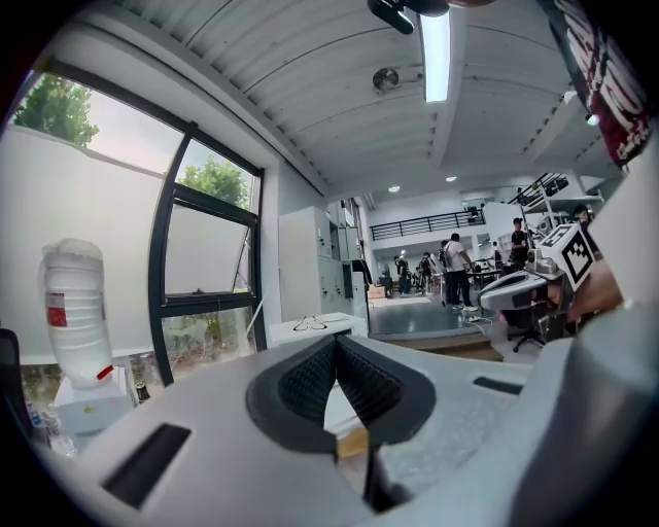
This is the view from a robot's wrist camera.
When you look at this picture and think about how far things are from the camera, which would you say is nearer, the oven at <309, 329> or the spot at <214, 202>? oven at <309, 329>
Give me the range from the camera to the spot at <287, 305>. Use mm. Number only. 1325
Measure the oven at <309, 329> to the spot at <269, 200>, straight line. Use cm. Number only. 145.7
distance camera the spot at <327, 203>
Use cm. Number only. 282.0
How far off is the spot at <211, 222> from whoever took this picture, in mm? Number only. 1164
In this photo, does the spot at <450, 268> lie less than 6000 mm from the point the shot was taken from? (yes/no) yes
